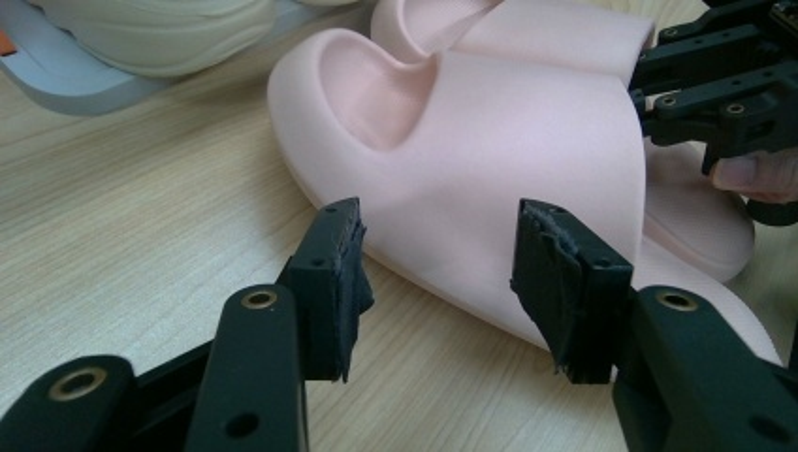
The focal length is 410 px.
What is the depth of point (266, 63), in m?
0.213
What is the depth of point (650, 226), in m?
0.231
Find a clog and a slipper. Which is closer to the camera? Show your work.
Clog: at (159, 38), depth ≈ 15.6 cm
Slipper: at (567, 32), depth ≈ 19.3 cm
Comparison: 15.6 < 19.3
Closer to the camera: clog
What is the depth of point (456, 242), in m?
0.150
